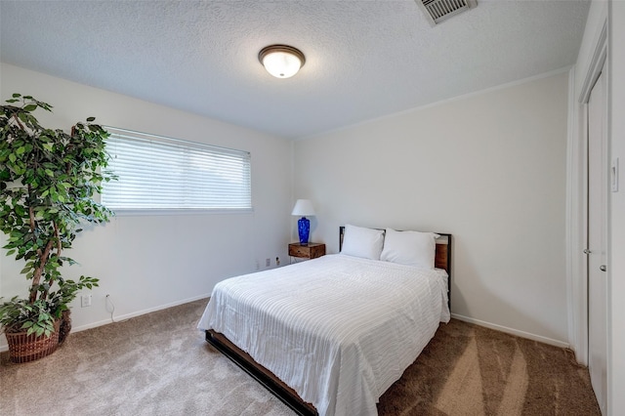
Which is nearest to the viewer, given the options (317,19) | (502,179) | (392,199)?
(317,19)

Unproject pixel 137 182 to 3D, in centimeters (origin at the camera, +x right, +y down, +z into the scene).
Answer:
(-205, -30, 292)

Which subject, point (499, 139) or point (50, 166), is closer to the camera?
point (50, 166)

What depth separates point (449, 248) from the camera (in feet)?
9.19

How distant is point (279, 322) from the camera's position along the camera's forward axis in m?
1.65

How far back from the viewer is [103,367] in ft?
6.45

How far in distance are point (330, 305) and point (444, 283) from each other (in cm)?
151

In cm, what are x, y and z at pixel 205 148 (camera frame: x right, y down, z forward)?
(-151, -83, 353)

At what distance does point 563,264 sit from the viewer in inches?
87.1

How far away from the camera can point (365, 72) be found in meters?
2.29

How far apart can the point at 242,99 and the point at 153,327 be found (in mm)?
2645

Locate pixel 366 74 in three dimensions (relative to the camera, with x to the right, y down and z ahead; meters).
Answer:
(0.50, -1.24, 2.33)

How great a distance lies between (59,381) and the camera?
1.80 metres

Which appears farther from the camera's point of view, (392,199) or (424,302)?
(392,199)

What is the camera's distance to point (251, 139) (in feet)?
13.2

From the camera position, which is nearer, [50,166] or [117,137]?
[50,166]

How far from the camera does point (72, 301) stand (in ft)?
8.11

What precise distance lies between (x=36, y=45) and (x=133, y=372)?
261 centimetres

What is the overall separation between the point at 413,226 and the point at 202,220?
2.81m

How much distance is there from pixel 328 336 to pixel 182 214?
8.72 ft

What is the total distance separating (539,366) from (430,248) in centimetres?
122

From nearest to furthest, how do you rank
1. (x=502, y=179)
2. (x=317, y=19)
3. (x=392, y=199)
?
(x=317, y=19) < (x=502, y=179) < (x=392, y=199)

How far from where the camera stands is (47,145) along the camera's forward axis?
1.95 m
